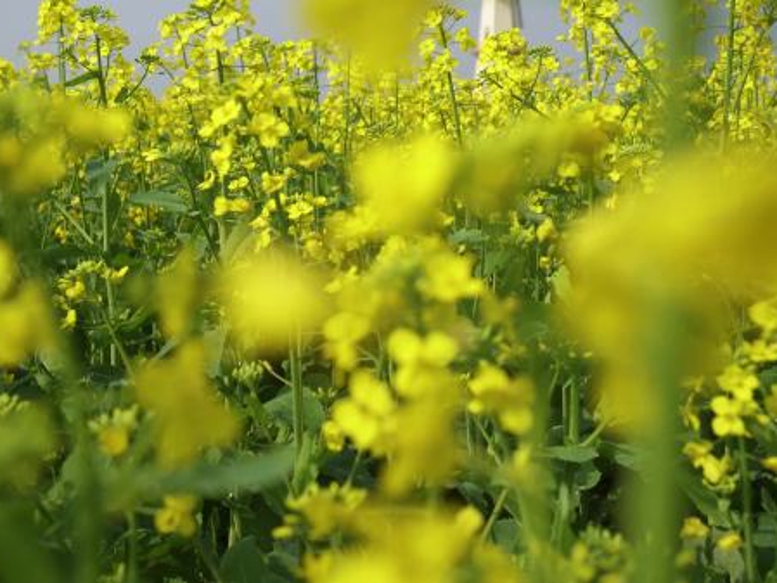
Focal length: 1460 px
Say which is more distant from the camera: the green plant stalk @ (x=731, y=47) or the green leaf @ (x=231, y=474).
The green plant stalk lies farther out.
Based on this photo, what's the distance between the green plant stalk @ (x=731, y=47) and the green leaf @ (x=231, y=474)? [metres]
They're about 1.02 m apart.
